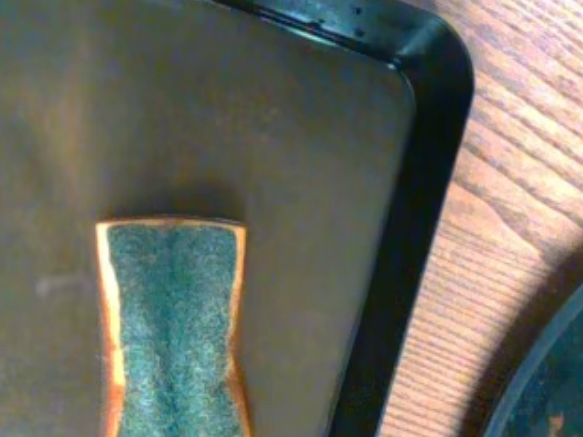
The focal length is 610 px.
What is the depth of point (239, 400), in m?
0.239
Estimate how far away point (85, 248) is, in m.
0.233
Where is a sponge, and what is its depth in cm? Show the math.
Pixel: (175, 346)
Edge pixels: (104, 346), (238, 345)
Apparent size = √((238 - 104)² + (346 - 345)²) = 134 px
Actual size ≈ 5.0 cm
Depth = focal length × actual size / apparent size = 610 × 5.0 / 134 = 22.8 cm
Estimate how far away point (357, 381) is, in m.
0.245
